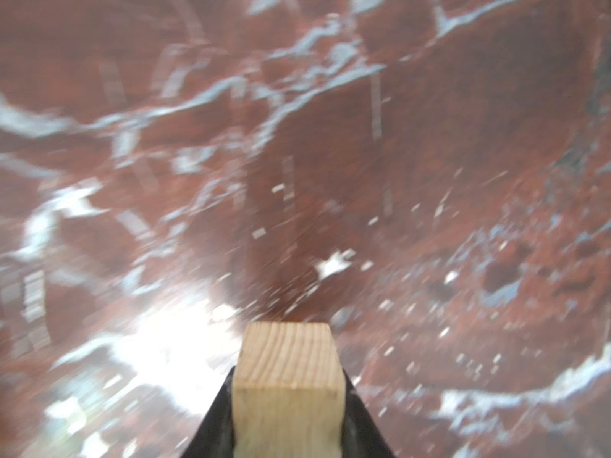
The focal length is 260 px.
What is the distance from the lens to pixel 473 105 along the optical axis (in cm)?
10.4

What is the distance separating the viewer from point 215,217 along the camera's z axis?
10.1cm

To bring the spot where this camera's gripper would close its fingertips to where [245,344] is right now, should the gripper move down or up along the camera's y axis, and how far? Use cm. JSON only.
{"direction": "up", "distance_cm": 1.7}

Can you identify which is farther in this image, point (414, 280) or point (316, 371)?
point (414, 280)

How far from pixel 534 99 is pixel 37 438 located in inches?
10.09

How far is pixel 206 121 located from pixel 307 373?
0.283ft

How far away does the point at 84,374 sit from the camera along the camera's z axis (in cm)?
10.8

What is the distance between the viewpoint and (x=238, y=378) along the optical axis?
0.222ft

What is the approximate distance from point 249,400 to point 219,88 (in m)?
0.095

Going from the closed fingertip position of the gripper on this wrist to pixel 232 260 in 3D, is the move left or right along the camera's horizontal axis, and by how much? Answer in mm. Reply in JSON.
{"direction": "left", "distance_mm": 21}

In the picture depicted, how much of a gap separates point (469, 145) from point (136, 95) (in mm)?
127

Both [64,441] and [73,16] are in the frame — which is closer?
[73,16]

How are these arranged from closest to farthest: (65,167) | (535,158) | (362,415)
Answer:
(362,415)
(65,167)
(535,158)

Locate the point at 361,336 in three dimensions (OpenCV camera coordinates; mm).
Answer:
(25, 46, 119)

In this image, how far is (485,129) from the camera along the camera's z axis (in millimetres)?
107

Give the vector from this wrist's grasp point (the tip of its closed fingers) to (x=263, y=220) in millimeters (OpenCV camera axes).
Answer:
(-8, -54, 10)

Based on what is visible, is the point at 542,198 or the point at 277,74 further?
the point at 542,198

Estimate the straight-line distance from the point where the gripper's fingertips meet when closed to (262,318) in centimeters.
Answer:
2.5

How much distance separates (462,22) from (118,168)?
0.136 m

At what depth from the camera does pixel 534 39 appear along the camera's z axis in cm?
10.2

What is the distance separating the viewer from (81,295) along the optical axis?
101 millimetres

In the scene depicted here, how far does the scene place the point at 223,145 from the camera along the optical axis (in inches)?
3.78

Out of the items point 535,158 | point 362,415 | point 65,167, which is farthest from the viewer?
point 535,158

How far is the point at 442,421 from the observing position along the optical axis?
13.4 cm

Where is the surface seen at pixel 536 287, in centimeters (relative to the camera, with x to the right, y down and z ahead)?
(10.2, 2.4, 12.4)

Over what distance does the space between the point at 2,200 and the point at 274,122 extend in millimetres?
109

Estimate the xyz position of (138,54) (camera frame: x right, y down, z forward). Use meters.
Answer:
(-0.059, -0.058, 0.087)
